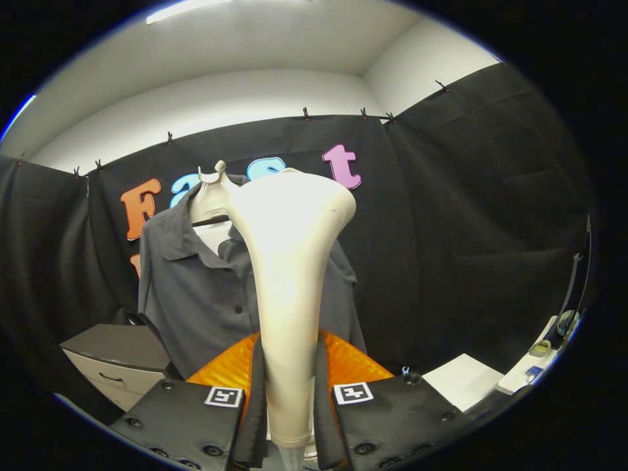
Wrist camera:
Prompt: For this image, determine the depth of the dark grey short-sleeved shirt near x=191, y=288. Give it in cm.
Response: 36.6 cm

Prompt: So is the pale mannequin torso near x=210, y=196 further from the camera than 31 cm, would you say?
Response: yes

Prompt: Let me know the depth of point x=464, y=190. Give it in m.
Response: 0.889 m

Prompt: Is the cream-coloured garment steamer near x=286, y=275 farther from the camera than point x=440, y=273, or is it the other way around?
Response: point x=440, y=273

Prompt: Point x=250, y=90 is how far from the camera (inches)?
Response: 48.1 in

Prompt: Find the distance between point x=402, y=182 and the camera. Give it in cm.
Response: 118.4 cm

